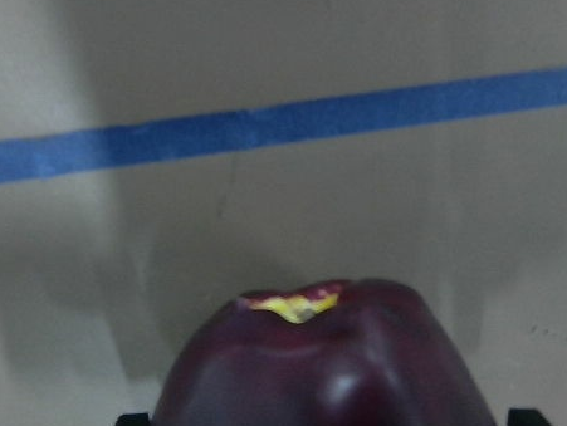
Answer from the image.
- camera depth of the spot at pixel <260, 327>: 144 mm.
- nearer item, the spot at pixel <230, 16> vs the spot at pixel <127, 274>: The spot at pixel <230, 16>.
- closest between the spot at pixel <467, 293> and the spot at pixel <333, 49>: The spot at pixel <333, 49>.
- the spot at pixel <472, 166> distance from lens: 146 mm.
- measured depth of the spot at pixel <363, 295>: 150 mm.
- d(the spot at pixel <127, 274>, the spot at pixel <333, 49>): 72 mm.
